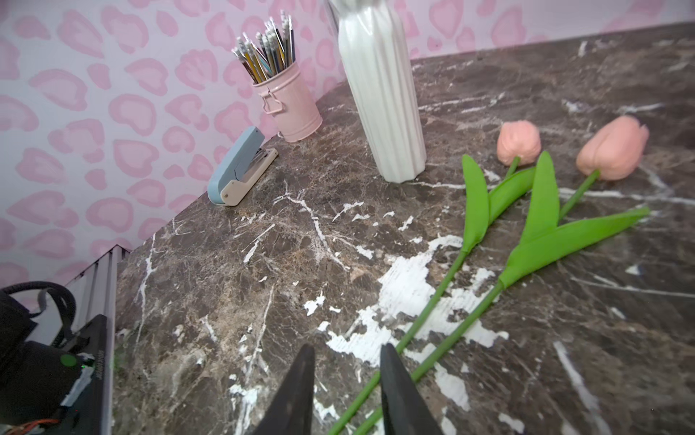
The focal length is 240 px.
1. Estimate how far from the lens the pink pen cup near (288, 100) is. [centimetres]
44.7 centimetres.
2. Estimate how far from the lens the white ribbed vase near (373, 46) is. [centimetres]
19.8 centimetres.
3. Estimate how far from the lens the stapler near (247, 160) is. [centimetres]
43.5 centimetres.
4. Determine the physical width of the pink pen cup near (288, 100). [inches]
Something like 3.5 inches.
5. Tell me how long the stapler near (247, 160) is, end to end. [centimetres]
Looks like 14.6 centimetres.
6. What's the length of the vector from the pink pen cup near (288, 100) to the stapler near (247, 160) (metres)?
It comes to 0.128 metres.
